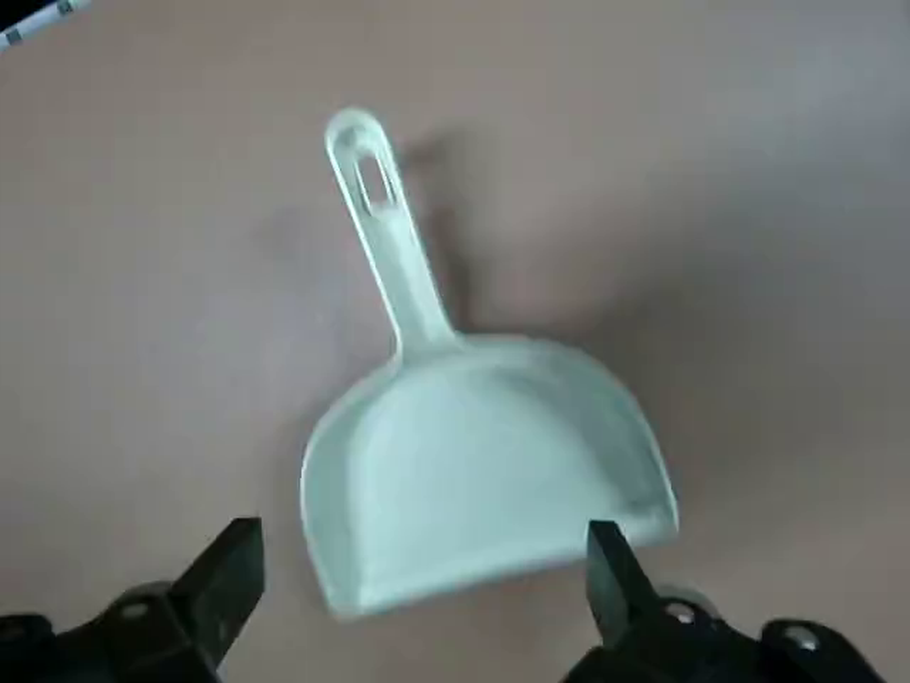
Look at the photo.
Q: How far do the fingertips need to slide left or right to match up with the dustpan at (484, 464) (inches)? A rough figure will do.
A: Right: 1 in
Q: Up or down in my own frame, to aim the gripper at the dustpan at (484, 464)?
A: Down
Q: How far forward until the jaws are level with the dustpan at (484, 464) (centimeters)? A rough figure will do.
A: 21 cm
